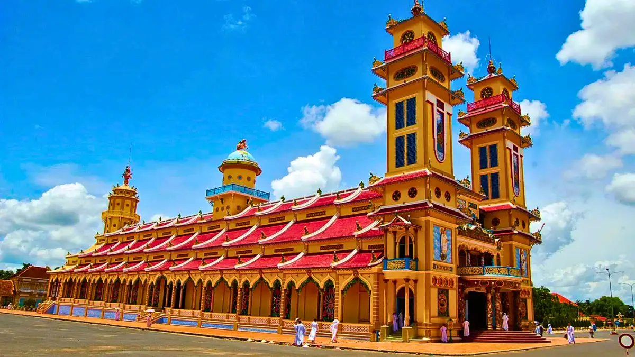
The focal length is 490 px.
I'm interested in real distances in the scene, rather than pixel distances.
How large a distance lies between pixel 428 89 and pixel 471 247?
11.3 m

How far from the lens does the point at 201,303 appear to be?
138 feet

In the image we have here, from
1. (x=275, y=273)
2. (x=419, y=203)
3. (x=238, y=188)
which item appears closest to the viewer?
(x=419, y=203)

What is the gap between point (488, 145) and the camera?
41.4 metres

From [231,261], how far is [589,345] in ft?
91.5

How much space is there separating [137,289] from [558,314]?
6063 centimetres

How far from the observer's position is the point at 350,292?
34281 millimetres

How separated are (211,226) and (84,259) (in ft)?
89.0

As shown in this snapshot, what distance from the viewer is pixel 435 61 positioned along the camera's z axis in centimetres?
3394

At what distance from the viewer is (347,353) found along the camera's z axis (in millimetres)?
21078

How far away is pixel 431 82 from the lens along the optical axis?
32.9 m

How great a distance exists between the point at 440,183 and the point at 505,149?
12035 mm

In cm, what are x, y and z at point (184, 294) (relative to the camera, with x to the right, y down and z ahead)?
(-1348, 1179, 4934)

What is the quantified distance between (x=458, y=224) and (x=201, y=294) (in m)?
22.8

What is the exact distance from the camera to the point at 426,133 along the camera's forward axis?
31891 millimetres

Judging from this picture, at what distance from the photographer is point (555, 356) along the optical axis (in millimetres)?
21344

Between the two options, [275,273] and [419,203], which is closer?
[419,203]

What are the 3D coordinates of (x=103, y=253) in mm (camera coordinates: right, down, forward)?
(-27752, 9698, 63062)

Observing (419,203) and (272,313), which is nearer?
(419,203)

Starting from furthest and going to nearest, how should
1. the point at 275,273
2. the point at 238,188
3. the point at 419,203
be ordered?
the point at 238,188 → the point at 275,273 → the point at 419,203

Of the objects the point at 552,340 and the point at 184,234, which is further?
the point at 184,234

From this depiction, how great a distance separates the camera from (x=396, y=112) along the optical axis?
3409cm

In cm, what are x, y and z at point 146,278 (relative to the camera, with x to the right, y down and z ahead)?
(-1758, 1030, 4997)
